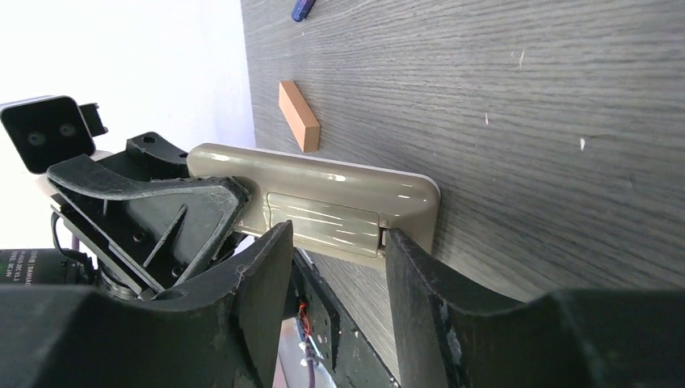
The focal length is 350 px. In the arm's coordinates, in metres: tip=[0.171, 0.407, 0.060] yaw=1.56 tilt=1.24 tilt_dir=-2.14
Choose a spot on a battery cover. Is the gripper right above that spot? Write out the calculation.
Battery cover: pixel (323, 222)
Spot straight below the gripper: (360, 230)
Error right in the picture ≈ -0.015 m
Error up in the picture ≈ 0.000 m
Picture right, in the arm's axes = (cos(yaw), sin(yaw)) = (cos(1.56), sin(1.56)) = (0.011, 1.000)
Picture up, in the arm's axes = (-sin(yaw), cos(yaw)) = (-1.000, 0.011)
Move = error right * picture right + error up * picture up = -0.015 * (0.011, 1.000) + 0.000 * (-1.000, 0.011) = (0.000, -0.015) m
New position = tip + move = (0.171, 0.407) + (0.000, -0.015) = (0.171, 0.392) m
Length of the move = sqrt(0.000^2 + (-0.015)^2) = 0.015 m
Lined up (within 0.02 m)? 0.015 < 0.02, so yes
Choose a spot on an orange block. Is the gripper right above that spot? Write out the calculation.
Orange block: pixel (299, 115)
Spot straight below the gripper: (360, 230)
Error right in the picture ≈ -0.154 m
Error up in the picture ≈ 0.029 m
Picture right, in the arm's axes = (cos(yaw), sin(yaw)) = (cos(1.56), sin(1.56)) = (0.011, 1.000)
Picture up, in the arm's axes = (-sin(yaw), cos(yaw)) = (-1.000, 0.011)
Move = error right * picture right + error up * picture up = -0.154 * (0.011, 1.000) + 0.029 * (-1.000, 0.011) = (-0.031, -0.154) m
New position = tip + move = (0.171, 0.407) + (-0.031, -0.154) = (0.140, 0.253) m
Length of the move = sqrt((-0.031)^2 + (-0.154)^2) = 0.157 m
Lined up (within 0.02 m)? 0.157 >= 0.02, so no
